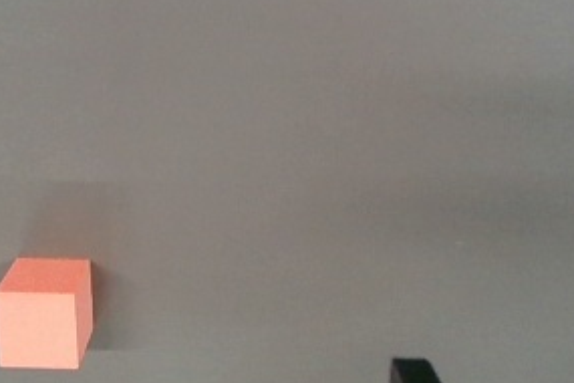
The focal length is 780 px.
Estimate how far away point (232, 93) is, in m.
0.592
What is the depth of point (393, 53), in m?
0.581
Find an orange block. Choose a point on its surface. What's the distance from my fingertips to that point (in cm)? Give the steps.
Where the fingertips would meet: pixel (167, 371), depth ≈ 16.4 cm
Orange block: pixel (45, 295), depth ≈ 57.0 cm
Ahead = object depth − fingertip depth = 57.0 − 16.4 = 40.6 cm
Right of the fingertips ≈ -11.6 cm
Down from the fingertips ≈ 9.2 cm
Total distance = √(ahead² + right² + down²) = √(40.6² + (-11.6)² + 9.2²) = 43.2 cm
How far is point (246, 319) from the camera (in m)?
0.636
